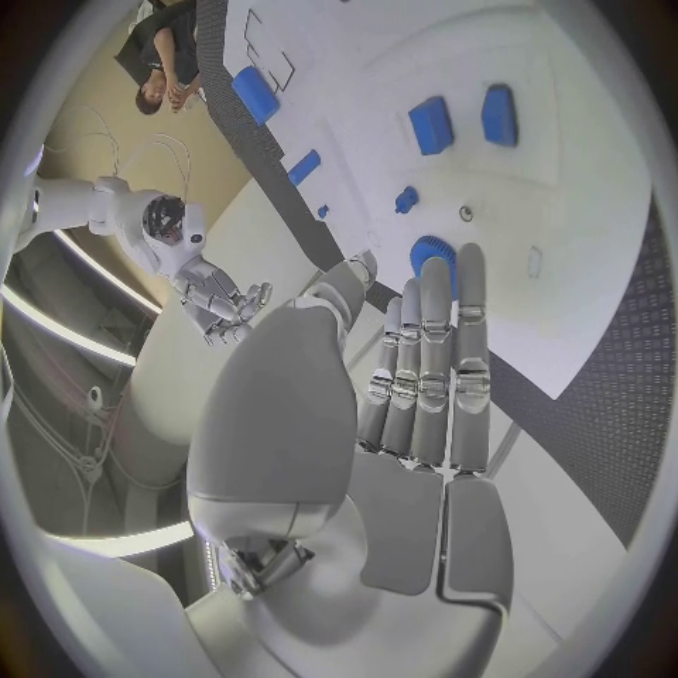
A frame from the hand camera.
Tell me how far into the scene the surface at (270,151) sits, measured from the camera.
A) 6.2 inches
B) 11.5 inches
C) 3.4 inches

B)

From the camera's viewpoint, is the surface at (298,284) closer in than the surface at (252,223)?
A) Yes
B) No

B)

What's the depth of the surface at (209,359) in this frame?
A) 25.8 inches
B) 45.9 inches

B)

Quick one: depth of the surface at (502,376)?
A) 3.9 inches
B) 2.0 inches
C) 1.0 inches
D) 7.6 inches

D)

What depth would a depth sensor at the camera report for the surface at (246,219)?
A) 65.4 inches
B) 41.0 inches
C) 16.2 inches
D) 25.8 inches

B)

Find the depth of the surface at (199,390).
A) 22.1 inches
B) 10.4 inches
C) 4.9 inches
D) 47.0 inches

D)

Taking depth into account, what's the distance between the surface at (270,151) and the surface at (502,376)?
A) 19.2 inches
B) 42.1 inches

A)

